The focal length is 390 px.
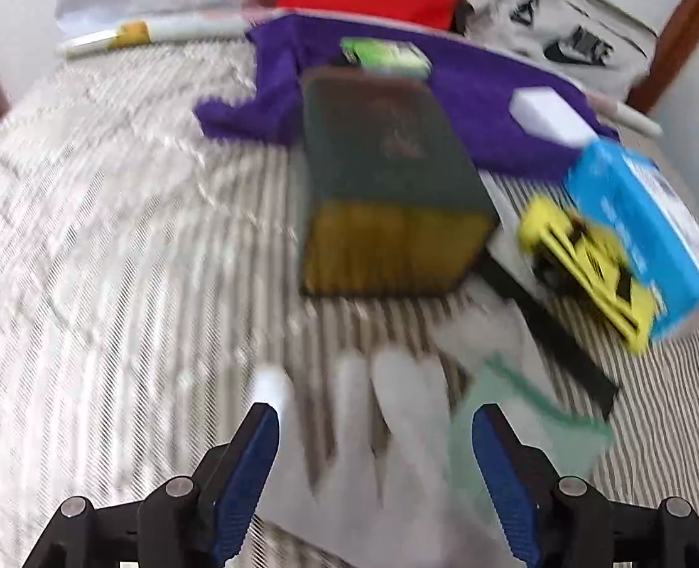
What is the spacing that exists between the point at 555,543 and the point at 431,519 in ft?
0.272

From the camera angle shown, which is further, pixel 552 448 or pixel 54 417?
pixel 552 448

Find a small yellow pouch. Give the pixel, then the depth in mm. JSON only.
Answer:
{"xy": [590, 266], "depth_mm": 191}

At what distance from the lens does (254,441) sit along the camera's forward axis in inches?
3.62

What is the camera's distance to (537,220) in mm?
189

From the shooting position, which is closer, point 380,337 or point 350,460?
point 350,460

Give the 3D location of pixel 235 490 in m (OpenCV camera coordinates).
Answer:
(-0.026, 0.046, 0.075)

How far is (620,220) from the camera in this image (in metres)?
0.224

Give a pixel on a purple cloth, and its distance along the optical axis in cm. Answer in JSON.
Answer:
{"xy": [483, 90], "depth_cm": 36.1}

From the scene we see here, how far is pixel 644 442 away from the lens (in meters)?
0.163

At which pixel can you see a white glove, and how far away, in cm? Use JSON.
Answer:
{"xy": [376, 442], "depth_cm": 14.7}

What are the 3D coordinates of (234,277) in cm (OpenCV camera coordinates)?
(-5.5, -0.4, 18.0)

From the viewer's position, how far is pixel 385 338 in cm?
17.4

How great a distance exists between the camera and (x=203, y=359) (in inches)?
6.08

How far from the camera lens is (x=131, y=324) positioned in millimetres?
157

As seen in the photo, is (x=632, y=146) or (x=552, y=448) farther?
(x=632, y=146)

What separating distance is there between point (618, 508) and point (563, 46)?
22.07 inches

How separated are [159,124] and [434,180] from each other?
0.217m

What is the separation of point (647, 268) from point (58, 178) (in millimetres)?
401

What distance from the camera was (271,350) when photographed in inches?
6.38
